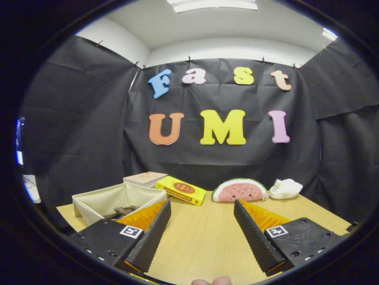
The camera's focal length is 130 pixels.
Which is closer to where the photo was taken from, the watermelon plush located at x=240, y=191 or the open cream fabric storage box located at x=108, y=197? the open cream fabric storage box
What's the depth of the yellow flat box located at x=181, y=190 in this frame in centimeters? about 62.1 cm
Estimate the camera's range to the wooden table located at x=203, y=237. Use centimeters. about 30.7 cm
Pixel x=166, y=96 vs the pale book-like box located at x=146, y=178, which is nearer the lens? the pale book-like box located at x=146, y=178
